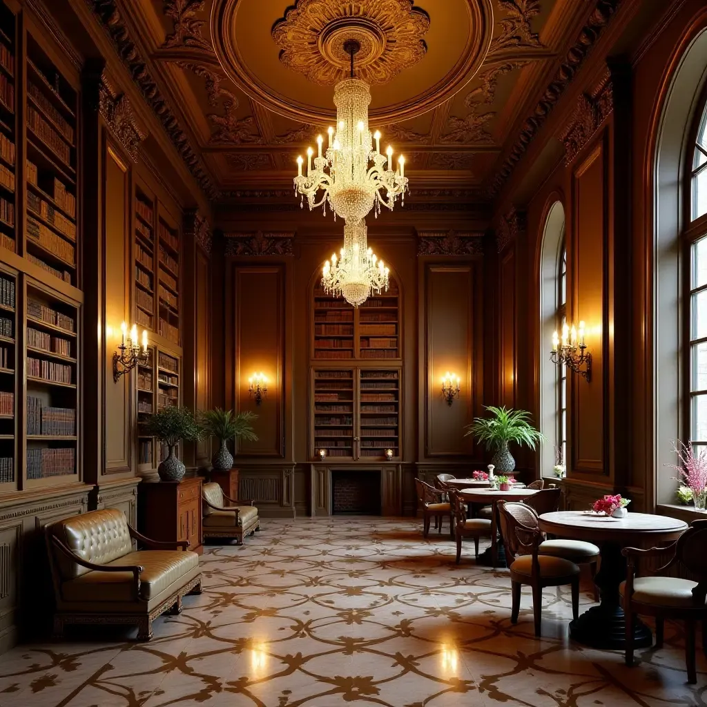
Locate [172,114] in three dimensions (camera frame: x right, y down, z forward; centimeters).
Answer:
(-230, -304, 912)

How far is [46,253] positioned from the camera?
6098mm

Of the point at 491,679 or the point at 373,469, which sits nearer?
the point at 491,679

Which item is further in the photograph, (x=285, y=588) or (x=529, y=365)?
(x=529, y=365)

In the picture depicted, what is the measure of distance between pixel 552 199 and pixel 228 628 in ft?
23.2

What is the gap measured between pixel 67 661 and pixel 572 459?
570 cm

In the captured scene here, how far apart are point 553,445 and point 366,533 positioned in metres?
3.03

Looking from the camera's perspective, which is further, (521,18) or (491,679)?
(521,18)

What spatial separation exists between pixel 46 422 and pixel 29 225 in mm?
1615

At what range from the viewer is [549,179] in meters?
10.1

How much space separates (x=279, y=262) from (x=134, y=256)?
5.01 metres

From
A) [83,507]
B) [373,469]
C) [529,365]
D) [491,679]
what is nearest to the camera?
[491,679]

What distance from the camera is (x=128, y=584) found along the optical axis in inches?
208

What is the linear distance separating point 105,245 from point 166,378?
3410mm

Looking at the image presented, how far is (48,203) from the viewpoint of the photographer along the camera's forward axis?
20.5 feet

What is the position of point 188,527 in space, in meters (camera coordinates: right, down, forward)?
(-1.97, 2.08, 8.58)

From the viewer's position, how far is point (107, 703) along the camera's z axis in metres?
4.08

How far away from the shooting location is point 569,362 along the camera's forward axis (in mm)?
8039

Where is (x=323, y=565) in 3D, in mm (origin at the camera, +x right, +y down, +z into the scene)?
(-343, 2418, 8188)

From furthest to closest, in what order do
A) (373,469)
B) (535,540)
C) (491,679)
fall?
1. (373,469)
2. (535,540)
3. (491,679)

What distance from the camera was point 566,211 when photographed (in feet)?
29.0

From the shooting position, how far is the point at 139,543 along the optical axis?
26.0ft

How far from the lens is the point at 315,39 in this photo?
7613mm
